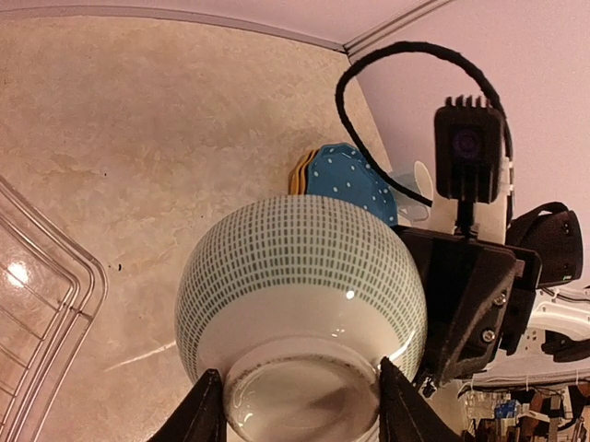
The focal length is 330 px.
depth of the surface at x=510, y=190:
16 cm
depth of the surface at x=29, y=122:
24 cm
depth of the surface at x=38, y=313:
22 cm
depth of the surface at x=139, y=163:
33 cm
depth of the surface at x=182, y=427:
6 cm
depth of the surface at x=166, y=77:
37 cm
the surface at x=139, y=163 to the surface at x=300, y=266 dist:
30 cm
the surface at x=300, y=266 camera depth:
10 cm
